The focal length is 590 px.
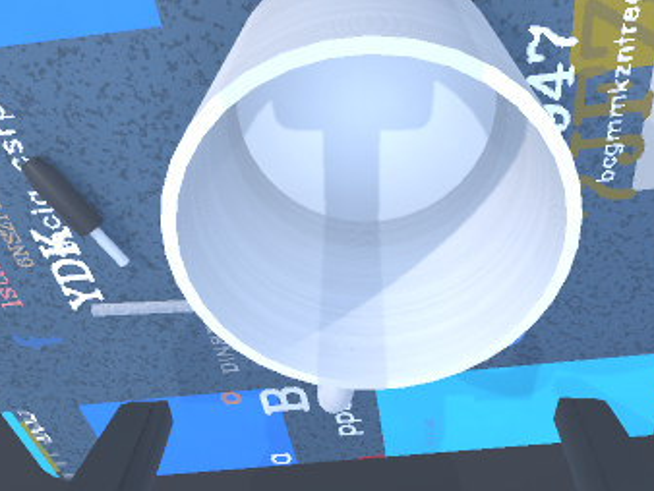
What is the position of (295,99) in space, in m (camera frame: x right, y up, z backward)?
(-0.009, 0.045, -0.187)

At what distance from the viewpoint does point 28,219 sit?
22.2 cm

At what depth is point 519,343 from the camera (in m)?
0.247

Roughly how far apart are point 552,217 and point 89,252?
171mm

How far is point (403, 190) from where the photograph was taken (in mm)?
203

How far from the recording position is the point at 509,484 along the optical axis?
1.000ft

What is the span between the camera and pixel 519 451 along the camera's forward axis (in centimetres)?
28.9

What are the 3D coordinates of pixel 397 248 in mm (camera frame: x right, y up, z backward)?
(24, -1, -194)

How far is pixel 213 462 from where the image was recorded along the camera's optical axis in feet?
0.988

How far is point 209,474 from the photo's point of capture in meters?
0.307

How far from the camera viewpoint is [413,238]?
195 mm
